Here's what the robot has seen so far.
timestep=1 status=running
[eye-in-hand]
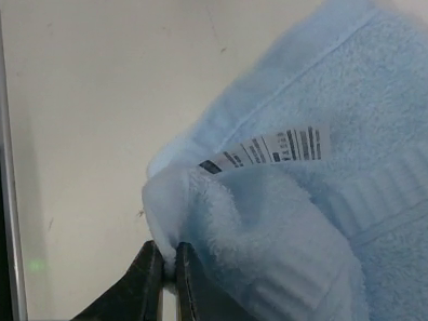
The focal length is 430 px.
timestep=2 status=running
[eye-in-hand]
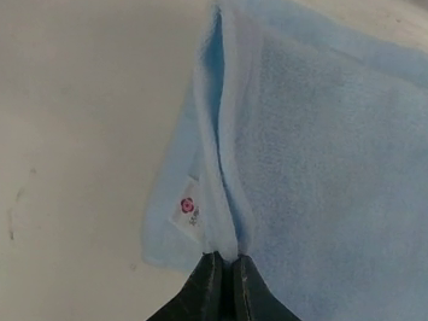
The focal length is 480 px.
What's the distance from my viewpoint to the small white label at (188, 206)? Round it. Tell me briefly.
About 29 cm.
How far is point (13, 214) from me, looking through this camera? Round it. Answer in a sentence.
The camera is 34 cm from point (13, 214).
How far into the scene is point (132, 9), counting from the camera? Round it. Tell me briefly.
About 28 cm.
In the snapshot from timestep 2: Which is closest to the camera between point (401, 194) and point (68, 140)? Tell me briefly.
Closer: point (401, 194)
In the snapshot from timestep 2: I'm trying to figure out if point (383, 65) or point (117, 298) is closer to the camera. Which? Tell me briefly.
Point (383, 65), it seems.
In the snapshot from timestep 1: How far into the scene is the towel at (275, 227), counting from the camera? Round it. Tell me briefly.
Approximately 14 cm.
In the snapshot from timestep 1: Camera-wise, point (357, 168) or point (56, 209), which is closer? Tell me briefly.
Point (357, 168).
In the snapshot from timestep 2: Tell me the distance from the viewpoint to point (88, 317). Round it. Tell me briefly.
Roughly 34 cm.
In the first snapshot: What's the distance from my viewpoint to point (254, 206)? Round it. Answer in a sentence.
It's roughly 15 cm from the lens.
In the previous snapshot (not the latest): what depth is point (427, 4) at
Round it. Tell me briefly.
17 cm or so.
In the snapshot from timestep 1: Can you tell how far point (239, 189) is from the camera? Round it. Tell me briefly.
Close to 16 cm.
